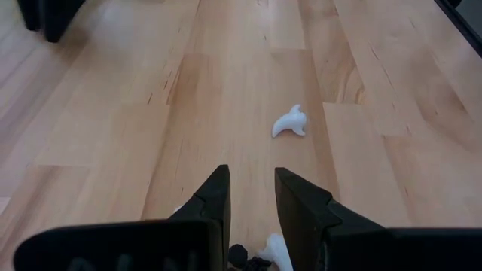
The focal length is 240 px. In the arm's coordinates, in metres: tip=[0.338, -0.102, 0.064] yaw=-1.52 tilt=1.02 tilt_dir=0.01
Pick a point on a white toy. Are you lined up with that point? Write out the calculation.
White toy: at (291, 120)
Where the gripper would land if lowered vertically: (252, 228)
Offset right in the image ≈ 0.033 m
Offset up in the image ≈ 0.084 m
Image right, in the arm's axes = (cos(yaw), sin(yaw)) = (cos(-1.52), sin(-1.52)) = (0.051, -0.999)
Image up, in the arm's axes = (-sin(yaw), cos(yaw)) = (0.999, 0.051)
Move = offset right × image right + offset up × image up = 0.033 × (0.051, -0.999) + 0.084 × (0.999, 0.051) = (0.086, -0.029) m
Goal = tip + move = (0.338, -0.102) + (0.086, -0.029) = (0.424, -0.131) m
Length of the move = √(0.086² + (-0.029)²) = 0.091 m
Lined up (within 0.02 m)? 0.091 ≥ 0.02, so no
